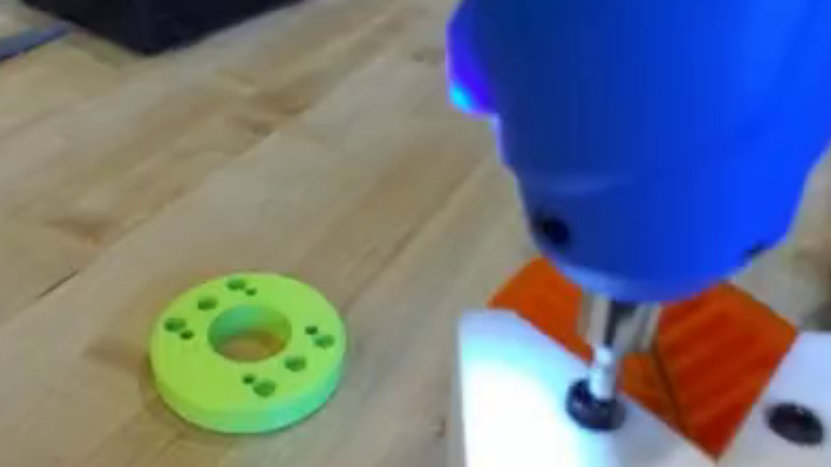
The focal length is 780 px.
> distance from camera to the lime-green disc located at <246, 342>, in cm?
37.6 cm
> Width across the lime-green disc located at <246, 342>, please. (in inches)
3.4 in
